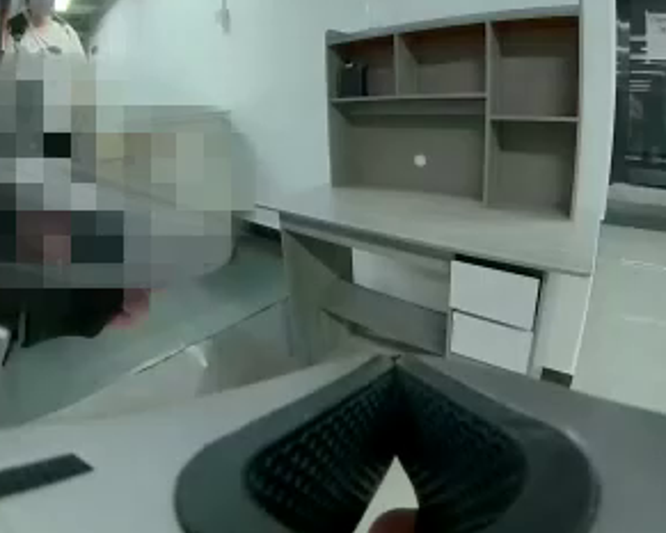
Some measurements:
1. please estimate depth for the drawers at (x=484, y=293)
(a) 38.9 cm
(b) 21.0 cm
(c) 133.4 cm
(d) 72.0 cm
(d)
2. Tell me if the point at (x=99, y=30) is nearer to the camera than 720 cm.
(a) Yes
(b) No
(a)
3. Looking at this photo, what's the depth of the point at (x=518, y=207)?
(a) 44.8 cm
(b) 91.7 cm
(b)
